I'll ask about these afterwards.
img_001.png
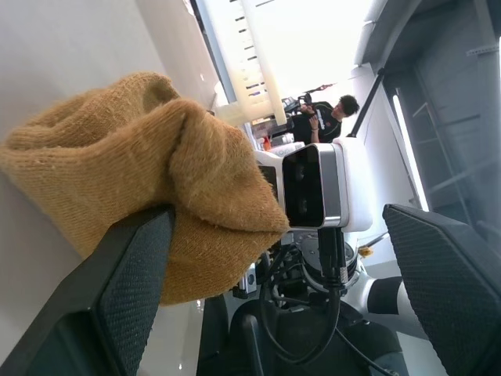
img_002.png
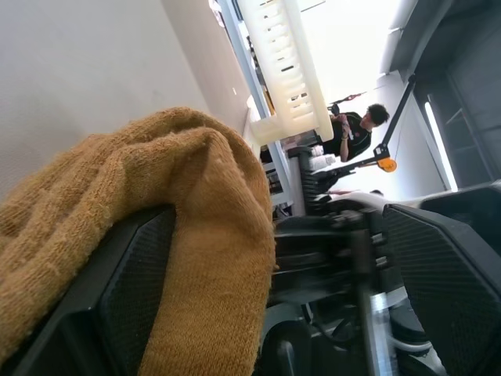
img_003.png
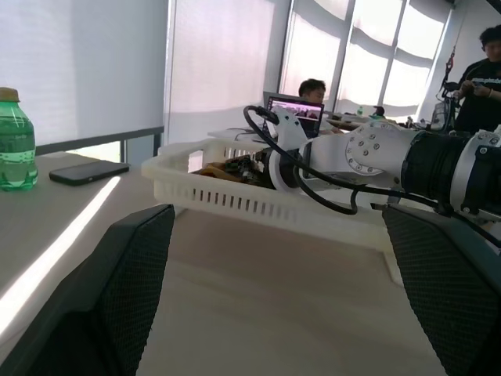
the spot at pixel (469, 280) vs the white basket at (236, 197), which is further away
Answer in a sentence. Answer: Comparing the white basket at (236, 197) and the spot at pixel (469, 280), the more distant object is the white basket at (236, 197).
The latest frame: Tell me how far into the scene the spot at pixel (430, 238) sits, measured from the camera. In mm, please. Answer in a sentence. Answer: From where the picture was taken, the spot at pixel (430, 238) is about 76 millimetres away.
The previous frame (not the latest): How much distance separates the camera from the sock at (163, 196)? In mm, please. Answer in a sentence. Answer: The distance from the camera to the sock at (163, 196) is 92 millimetres.
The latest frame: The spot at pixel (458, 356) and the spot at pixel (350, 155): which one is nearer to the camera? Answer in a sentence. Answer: Between the spot at pixel (458, 356) and the spot at pixel (350, 155), the one closer to the camera is the spot at pixel (458, 356).
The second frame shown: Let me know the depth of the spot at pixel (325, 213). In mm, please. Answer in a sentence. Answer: The scene depth at the spot at pixel (325, 213) is 162 millimetres.
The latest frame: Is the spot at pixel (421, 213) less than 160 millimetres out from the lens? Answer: yes
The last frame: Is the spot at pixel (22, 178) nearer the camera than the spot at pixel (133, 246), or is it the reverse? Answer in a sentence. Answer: Between the spot at pixel (22, 178) and the spot at pixel (133, 246), the one more in the foreground is the spot at pixel (133, 246).
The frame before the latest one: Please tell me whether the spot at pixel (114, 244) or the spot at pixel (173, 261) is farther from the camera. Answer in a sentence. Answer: Given the spot at pixel (114, 244) and the spot at pixel (173, 261), the farther one from the lens is the spot at pixel (173, 261).
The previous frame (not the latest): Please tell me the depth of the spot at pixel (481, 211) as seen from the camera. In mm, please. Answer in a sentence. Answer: The spot at pixel (481, 211) is at a depth of 119 millimetres.
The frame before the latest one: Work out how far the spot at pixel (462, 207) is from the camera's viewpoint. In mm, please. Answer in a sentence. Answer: The spot at pixel (462, 207) is at a depth of 126 millimetres.
